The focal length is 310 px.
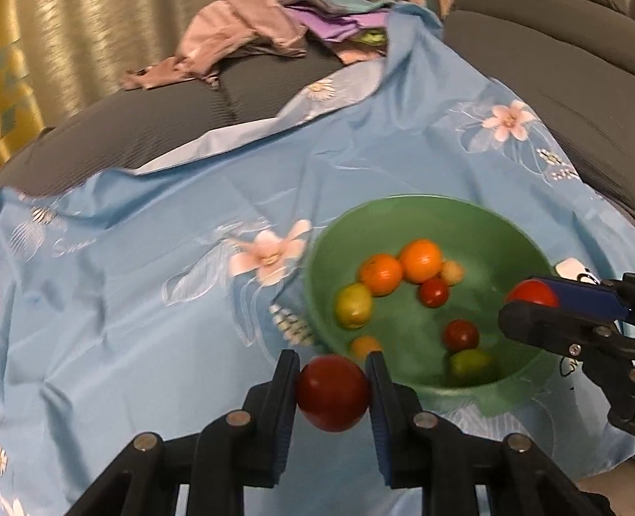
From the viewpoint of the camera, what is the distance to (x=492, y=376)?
20.1 cm

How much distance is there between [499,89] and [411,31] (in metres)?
0.231

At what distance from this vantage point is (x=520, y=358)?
196mm

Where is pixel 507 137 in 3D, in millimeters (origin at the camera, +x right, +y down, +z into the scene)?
(370, -248, 501)

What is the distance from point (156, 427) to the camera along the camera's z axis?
0.224 metres

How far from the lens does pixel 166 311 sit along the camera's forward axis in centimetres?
29.4

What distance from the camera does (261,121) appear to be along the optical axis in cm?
52.4

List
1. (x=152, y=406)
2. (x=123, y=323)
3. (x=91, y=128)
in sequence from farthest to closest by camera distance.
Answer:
(x=91, y=128) > (x=123, y=323) > (x=152, y=406)

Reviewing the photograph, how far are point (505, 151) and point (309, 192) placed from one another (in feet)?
1.335

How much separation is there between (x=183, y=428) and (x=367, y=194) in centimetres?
36.3

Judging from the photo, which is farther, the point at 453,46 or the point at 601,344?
the point at 453,46

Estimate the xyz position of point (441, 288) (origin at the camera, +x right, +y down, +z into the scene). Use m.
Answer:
(0.114, 0.027, 0.271)

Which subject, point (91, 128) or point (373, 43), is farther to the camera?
point (373, 43)

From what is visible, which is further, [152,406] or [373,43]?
[373,43]

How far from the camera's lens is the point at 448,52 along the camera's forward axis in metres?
0.563

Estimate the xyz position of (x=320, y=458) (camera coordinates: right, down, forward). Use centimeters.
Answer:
(0.0, 14.6, 19.4)

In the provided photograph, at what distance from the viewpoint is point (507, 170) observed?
0.471 metres

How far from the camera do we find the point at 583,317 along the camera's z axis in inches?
3.28

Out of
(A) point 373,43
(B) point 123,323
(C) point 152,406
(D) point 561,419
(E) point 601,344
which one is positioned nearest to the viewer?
(E) point 601,344

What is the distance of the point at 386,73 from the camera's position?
0.541 metres

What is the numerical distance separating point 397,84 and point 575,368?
620 mm

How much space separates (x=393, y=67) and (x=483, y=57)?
25.6cm

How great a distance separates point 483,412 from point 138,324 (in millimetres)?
316
